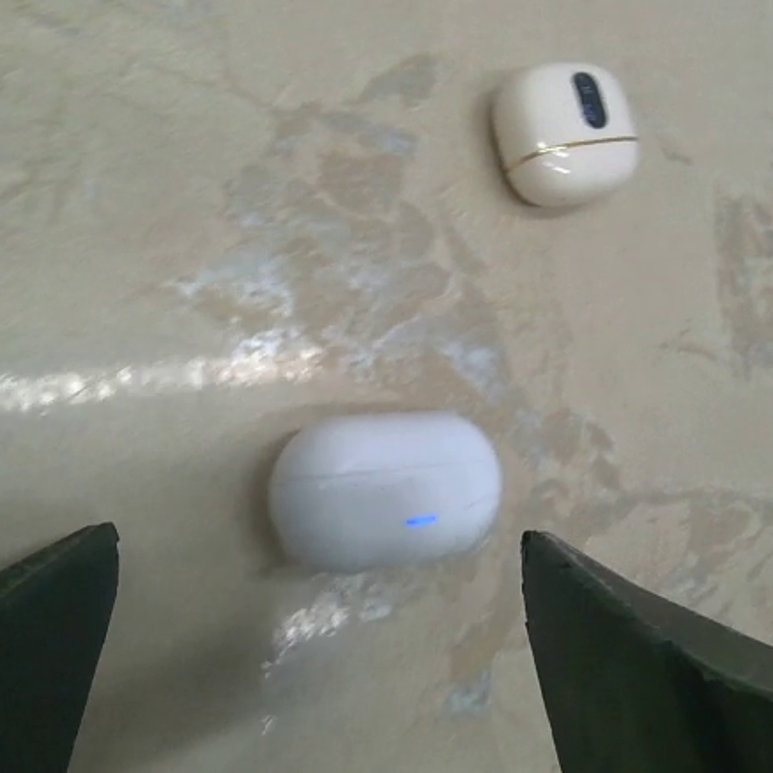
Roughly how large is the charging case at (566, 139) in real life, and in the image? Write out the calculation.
Actual size ≈ 4.3 cm
Opposite edges: (548, 66), (582, 202)
Size in the image = √((582 − 548)² + (202 − 66)²) = 140 px
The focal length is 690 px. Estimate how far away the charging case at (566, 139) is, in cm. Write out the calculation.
Depth = focal length × actual size / size in the image = 690 × 4.3 / 140 = 21.2 cm
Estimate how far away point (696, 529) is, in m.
0.266
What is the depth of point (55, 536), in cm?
15.3
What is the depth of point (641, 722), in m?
0.087
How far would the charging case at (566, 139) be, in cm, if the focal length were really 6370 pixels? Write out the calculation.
Depth = focal length × actual size / size in the image = 6370 × 4.3 / 140 = 195.7 cm
